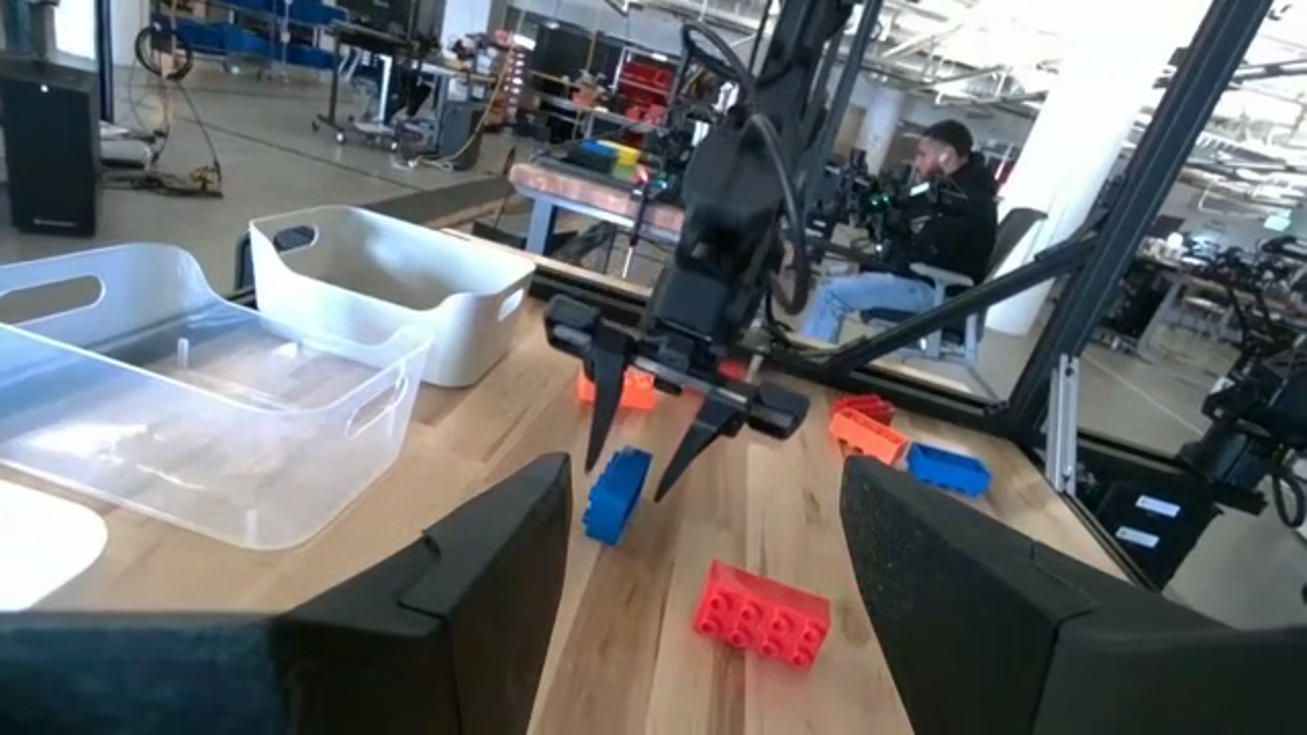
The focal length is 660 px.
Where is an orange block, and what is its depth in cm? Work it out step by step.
Pixel: (854, 427)
Opposite edges: (832, 419), (903, 454)
Size in pixels = sqrt((903 - 832)^2 + (454 - 419)^2) = 79 px
Actual size: about 6.9 cm
Distance = focal length * actual size / size in pixels = 660 * 6.9 / 79 = 57.6 cm
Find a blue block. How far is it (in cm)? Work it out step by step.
Pixel: (615, 493)
Opposite edges: (594, 538), (635, 449)
Size in pixels = sqrt((635 - 594)^2 + (538 - 449)^2) = 98 px
Actual size: about 5.9 cm
Distance = focal length * actual size / size in pixels = 660 * 5.9 / 98 = 39.7 cm
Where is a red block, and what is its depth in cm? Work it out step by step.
Pixel: (764, 615)
Opposite edges: (702, 595), (824, 638)
Size in pixels = sqrt((824 - 702)^2 + (638 - 595)^2) = 129 px
Actual size: about 6.3 cm
Distance = focal length * actual size / size in pixels = 660 * 6.3 / 129 = 32.2 cm
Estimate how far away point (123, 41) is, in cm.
352.3
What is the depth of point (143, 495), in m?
0.302
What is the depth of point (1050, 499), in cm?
61.3
